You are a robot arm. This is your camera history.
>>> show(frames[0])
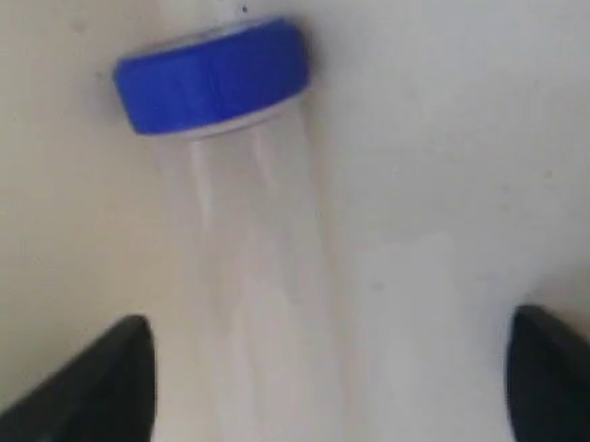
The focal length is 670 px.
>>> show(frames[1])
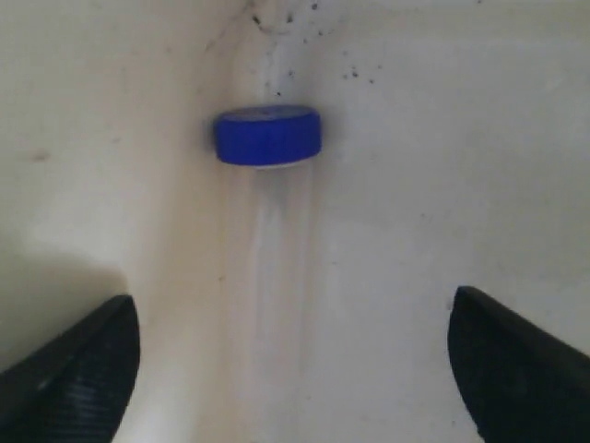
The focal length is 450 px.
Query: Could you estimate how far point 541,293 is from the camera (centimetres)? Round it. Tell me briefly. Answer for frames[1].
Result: 14 centimeters, roughly.
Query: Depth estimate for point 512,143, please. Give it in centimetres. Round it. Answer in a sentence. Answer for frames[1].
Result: It's roughly 13 centimeters from the lens.
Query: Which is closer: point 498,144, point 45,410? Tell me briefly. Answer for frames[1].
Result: Point 45,410, it seems.
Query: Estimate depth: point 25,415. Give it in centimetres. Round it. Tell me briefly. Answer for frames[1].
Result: Approximately 7 centimeters.
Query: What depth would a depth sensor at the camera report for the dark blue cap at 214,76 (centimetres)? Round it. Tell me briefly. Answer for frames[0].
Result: Close to 10 centimeters.
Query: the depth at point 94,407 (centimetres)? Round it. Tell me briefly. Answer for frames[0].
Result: Estimated at 10 centimeters.
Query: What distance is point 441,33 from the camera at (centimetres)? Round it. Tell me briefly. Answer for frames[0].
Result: Around 11 centimeters.
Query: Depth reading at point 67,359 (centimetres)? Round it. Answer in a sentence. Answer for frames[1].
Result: The depth is 8 centimeters.
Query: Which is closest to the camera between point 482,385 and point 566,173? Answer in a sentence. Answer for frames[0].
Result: Point 566,173 is closer to the camera.
